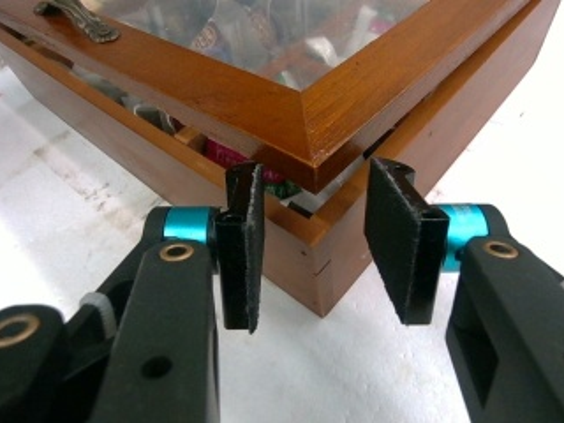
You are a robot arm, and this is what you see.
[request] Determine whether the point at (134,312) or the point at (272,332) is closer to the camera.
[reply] point at (134,312)
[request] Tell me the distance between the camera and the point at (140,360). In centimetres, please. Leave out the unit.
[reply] 4.8
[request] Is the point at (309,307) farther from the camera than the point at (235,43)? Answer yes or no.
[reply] No
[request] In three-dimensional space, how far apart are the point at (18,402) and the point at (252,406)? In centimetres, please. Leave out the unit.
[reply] 9.5
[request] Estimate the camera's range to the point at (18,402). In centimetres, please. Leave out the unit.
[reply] 4.4
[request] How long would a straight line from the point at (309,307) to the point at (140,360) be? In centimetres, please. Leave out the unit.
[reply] 9.9
